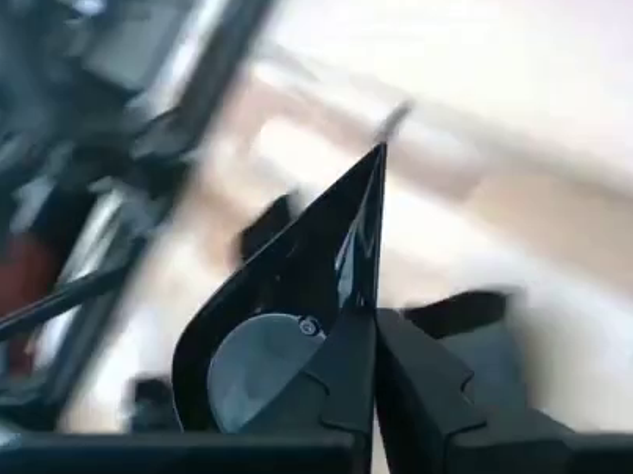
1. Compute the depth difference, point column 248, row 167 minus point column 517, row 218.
25.3 centimetres
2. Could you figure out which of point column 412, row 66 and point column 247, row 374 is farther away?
Point column 412, row 66
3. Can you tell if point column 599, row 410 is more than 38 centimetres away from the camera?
Nope
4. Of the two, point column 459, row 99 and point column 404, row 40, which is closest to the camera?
Point column 459, row 99
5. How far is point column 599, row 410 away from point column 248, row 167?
43.1 centimetres
